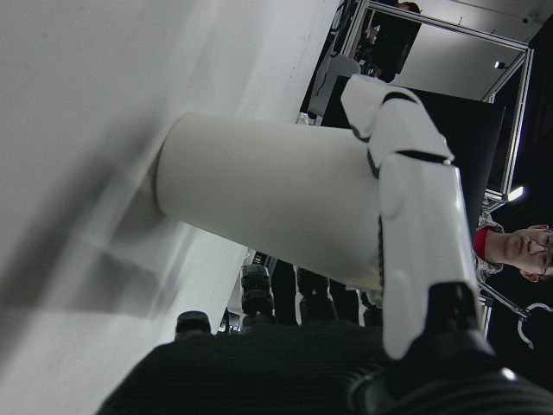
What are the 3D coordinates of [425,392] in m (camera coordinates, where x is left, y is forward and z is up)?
(-0.029, 0.079, -0.036)

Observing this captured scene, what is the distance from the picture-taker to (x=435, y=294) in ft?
0.278

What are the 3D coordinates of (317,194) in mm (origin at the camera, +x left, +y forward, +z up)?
(-17, 172, 7)

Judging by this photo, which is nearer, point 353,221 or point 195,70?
point 353,221

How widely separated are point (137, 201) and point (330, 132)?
0.310ft

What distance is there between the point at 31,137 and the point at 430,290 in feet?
0.361

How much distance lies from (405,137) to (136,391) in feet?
0.300

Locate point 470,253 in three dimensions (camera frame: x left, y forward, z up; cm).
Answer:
(-4.5, 9.3, -1.0)

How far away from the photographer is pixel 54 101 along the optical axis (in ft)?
0.375

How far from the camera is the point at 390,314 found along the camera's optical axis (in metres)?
0.090

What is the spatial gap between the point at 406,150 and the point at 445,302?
0.040 m

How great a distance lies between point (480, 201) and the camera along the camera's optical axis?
69.8 cm

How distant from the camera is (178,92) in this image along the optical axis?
18.3 centimetres

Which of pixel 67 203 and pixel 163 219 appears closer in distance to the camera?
pixel 67 203

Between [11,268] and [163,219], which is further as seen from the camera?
[163,219]

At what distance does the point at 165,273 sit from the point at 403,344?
0.191 metres

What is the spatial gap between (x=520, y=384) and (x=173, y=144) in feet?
0.525

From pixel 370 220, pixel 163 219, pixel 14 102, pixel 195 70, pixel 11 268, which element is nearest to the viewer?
pixel 14 102

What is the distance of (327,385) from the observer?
84 mm

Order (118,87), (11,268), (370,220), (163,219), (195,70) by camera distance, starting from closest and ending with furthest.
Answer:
1. (11,268)
2. (118,87)
3. (370,220)
4. (195,70)
5. (163,219)

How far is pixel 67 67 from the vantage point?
0.377ft

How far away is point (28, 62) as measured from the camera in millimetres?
100

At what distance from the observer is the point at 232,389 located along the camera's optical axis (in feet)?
0.279
